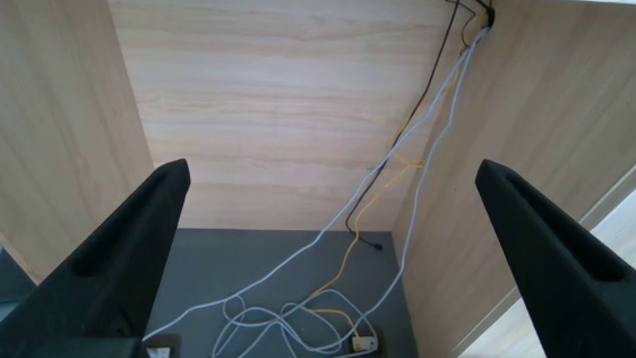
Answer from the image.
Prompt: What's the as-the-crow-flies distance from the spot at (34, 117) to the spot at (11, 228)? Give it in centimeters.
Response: 15.0 cm.

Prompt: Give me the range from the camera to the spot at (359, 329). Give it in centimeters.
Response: 104.6 cm.

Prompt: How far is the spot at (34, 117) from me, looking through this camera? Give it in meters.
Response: 0.507 m.

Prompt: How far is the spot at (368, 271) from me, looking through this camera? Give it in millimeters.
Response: 1155 mm.

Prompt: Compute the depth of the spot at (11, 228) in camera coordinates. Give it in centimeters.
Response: 45.8 cm.

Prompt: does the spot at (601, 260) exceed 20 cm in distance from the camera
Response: No.

